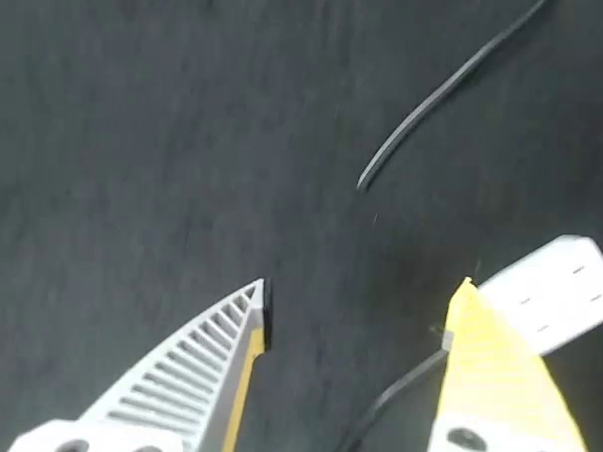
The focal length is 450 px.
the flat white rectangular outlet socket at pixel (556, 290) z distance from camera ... 0.170 meters.
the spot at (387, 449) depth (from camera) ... 0.191 meters.
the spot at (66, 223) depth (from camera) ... 0.202 meters.
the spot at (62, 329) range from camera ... 0.200 meters.
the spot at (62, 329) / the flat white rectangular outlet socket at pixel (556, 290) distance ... 0.204 meters.
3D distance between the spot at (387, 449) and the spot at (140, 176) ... 0.158 meters.
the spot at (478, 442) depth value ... 0.073 meters.
